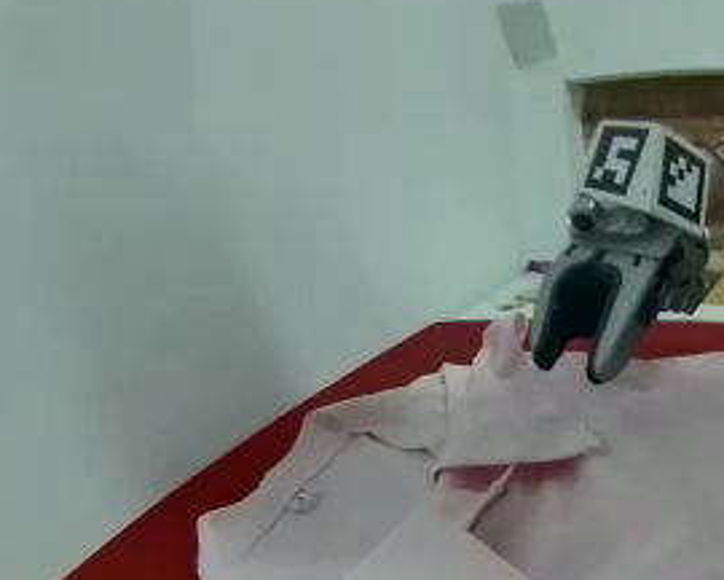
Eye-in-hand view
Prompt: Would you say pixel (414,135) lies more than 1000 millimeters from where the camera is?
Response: Nope

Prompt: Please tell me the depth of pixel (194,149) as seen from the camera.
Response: That's 47 centimeters.

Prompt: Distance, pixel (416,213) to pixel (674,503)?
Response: Somewhere around 71 centimeters.

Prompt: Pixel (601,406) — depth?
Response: I'd say 30 centimeters.

